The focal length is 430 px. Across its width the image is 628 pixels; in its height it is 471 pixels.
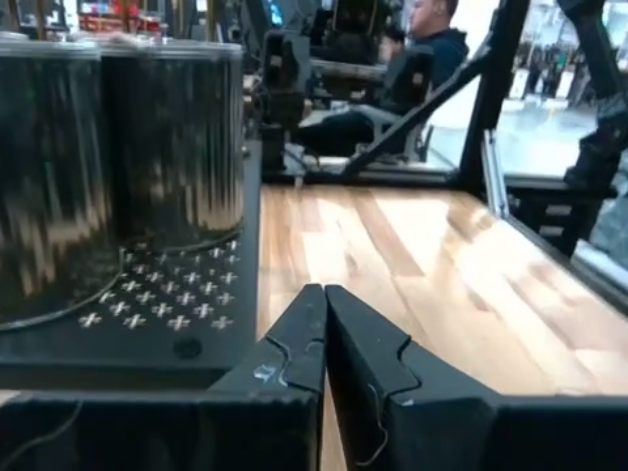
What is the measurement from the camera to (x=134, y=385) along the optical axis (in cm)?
13.6

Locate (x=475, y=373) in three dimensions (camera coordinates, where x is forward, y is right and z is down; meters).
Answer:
(0.350, 0.130, 0.112)

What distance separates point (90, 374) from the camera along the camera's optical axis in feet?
0.439

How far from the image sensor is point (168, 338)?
0.149 metres

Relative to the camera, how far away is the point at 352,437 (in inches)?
3.08

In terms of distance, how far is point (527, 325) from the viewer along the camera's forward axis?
42.4cm

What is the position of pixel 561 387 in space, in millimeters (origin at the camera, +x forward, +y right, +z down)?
(345, 195, 121)

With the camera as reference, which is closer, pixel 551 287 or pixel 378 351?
pixel 378 351

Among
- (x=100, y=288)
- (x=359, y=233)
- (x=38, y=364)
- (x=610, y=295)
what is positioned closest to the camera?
(x=38, y=364)

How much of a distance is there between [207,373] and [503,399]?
118mm

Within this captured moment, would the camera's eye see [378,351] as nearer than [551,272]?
Yes

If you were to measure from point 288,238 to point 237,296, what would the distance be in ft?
1.277

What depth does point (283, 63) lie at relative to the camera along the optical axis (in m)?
0.472

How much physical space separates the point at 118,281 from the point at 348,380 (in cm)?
13.5

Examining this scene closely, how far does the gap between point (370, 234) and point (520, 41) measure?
19.19 inches

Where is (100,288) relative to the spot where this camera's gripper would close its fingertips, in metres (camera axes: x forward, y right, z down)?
(0.059, -0.091, 0.002)

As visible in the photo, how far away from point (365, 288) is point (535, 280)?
0.210 meters

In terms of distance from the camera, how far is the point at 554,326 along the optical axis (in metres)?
0.426

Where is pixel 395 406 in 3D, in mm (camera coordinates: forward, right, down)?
(57, 11, 23)

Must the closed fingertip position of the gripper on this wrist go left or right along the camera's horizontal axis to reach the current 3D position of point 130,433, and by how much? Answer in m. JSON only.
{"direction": "left", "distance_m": 0.018}

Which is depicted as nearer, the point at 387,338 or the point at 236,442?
the point at 236,442

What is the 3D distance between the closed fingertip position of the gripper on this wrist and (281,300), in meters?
0.322

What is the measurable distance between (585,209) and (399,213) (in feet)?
1.528

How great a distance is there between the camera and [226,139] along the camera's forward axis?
0.215 meters

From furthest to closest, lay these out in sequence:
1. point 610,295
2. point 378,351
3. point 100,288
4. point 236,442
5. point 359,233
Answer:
point 359,233, point 610,295, point 100,288, point 378,351, point 236,442

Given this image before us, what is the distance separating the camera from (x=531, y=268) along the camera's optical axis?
0.541 metres

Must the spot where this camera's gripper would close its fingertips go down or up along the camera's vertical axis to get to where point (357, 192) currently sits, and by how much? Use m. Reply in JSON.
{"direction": "up", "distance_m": 0.096}
